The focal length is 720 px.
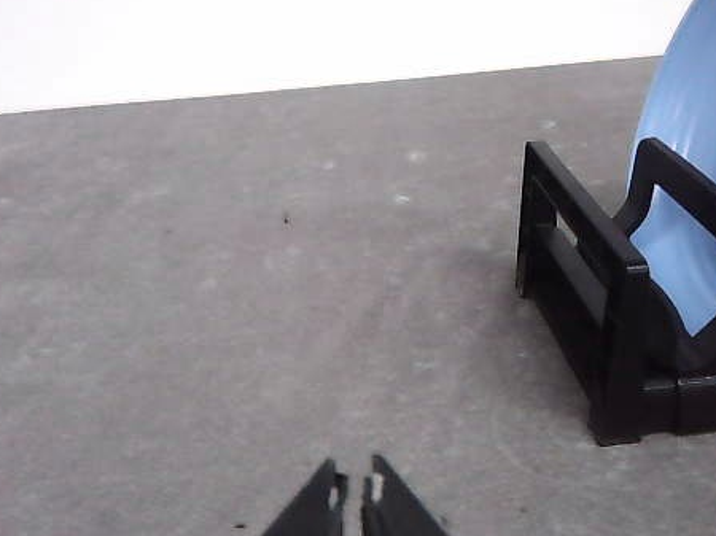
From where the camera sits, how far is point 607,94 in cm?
62.2

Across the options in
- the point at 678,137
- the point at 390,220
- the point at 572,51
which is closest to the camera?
the point at 678,137

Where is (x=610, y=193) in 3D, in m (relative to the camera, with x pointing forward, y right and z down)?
(0.465, 0.160, -0.047)

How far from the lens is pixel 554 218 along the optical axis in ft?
1.152

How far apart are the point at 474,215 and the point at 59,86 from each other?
1.512 ft

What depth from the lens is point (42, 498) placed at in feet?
0.909

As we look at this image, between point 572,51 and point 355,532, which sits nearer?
point 355,532

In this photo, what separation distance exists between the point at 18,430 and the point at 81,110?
47.0cm

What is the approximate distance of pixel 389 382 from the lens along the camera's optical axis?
1.053ft

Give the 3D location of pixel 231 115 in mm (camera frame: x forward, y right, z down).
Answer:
(661, -114, -138)

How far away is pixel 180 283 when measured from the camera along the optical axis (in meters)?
0.409

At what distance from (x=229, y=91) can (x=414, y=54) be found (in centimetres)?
18.2

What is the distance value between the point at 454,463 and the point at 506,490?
0.023 meters

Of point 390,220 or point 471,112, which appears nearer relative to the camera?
point 390,220

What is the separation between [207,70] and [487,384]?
19.64 inches

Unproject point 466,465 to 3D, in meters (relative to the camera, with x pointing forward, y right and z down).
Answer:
(0.275, 0.042, 0.076)

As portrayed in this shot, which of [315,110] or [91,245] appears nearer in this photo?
[91,245]

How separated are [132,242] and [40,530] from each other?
22.6 cm

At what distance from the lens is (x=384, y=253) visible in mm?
421

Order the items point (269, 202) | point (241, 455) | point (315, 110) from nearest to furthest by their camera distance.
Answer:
point (241, 455), point (269, 202), point (315, 110)

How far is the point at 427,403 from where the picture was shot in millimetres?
307

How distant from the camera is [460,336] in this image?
34.6 cm

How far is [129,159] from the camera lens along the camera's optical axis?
1.918ft
